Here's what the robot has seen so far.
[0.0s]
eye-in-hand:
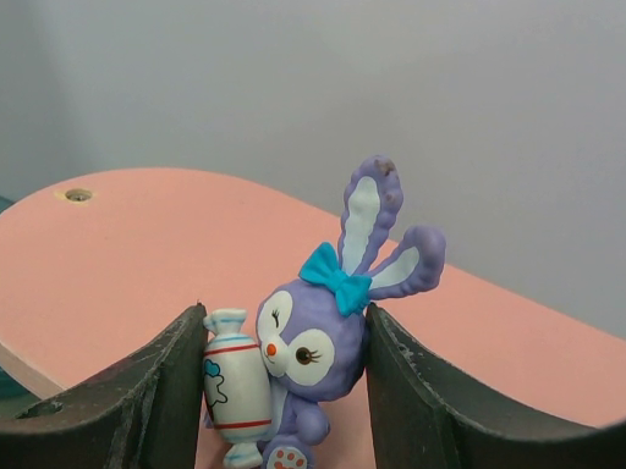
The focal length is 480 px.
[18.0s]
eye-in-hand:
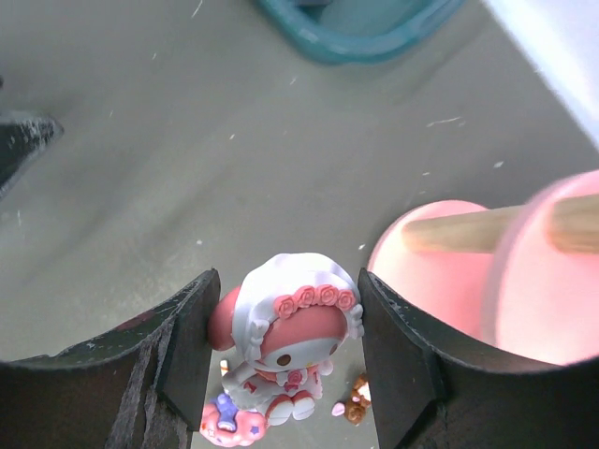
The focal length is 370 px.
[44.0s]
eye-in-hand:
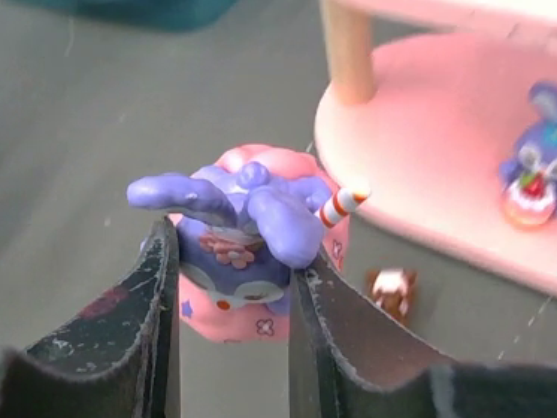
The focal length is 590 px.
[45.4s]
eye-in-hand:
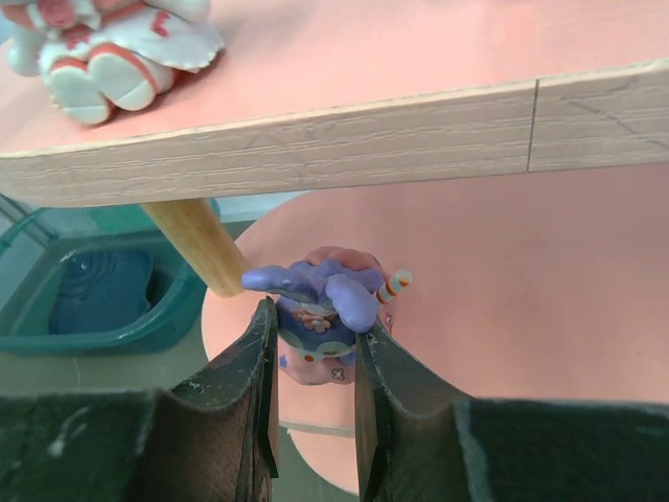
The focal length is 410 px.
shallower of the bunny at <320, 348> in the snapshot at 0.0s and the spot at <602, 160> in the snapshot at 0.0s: bunny at <320, 348> in the snapshot at 0.0s
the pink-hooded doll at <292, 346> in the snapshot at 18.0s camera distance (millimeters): 123
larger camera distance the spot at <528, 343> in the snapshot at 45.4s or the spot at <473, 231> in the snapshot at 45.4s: spot at <473, 231> in the snapshot at 45.4s
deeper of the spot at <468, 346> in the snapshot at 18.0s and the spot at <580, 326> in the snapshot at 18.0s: spot at <580, 326> in the snapshot at 18.0s
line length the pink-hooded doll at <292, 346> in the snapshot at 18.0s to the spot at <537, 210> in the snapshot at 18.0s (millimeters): 151
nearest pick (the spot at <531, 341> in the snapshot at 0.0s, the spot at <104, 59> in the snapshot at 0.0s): spot at <531, 341> in the snapshot at 0.0s
